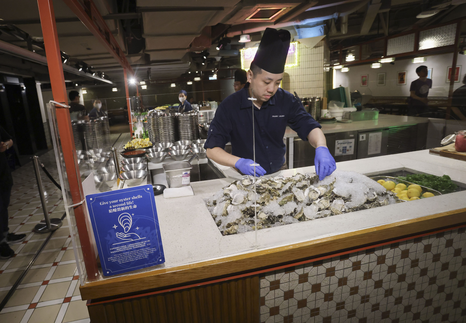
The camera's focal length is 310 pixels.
### Estimate how far from the lens the chef's black toque hat at 273,50 is. A rough figure will do.
1.7 meters

### Estimate how far from the lens the purple nitrile glove at 324,162 is. A rough figure will do.
1.8 meters

### Please give distance of the purple nitrile glove at 324,162 from the chef's black toque hat at 273,50. A rough figure will do.
0.7 meters

